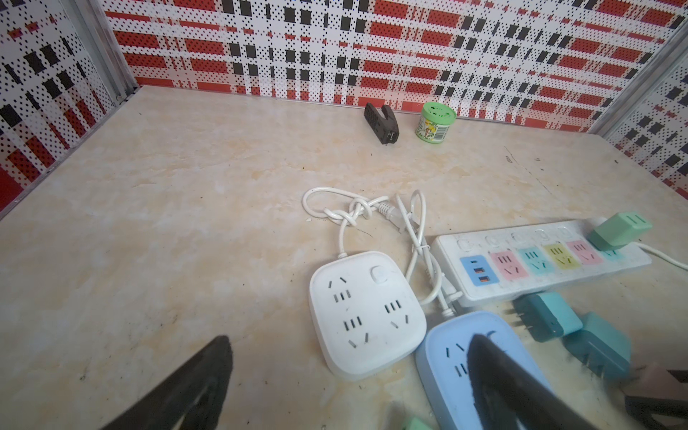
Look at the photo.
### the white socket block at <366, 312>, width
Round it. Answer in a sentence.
I'd say 10 centimetres.

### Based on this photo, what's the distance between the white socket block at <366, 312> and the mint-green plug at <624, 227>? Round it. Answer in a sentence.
That's roughly 33 centimetres.

